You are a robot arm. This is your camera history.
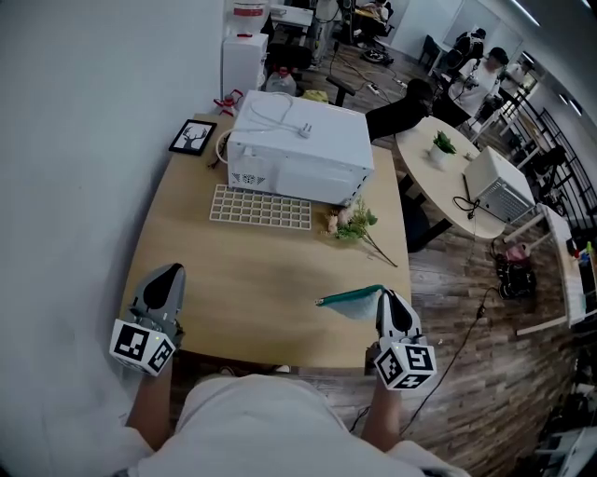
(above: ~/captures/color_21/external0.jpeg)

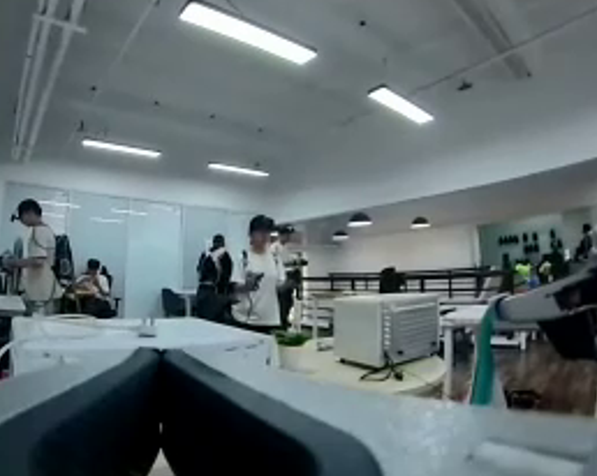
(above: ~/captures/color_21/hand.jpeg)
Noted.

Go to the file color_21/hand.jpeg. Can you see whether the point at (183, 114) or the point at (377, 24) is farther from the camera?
the point at (183, 114)
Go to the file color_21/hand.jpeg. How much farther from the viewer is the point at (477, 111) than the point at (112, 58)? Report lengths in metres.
approximately 1.76 m
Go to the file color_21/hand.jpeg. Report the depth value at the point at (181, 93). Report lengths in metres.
approximately 4.60 m
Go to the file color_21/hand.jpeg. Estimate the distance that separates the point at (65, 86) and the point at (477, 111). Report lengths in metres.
approximately 6.20 m
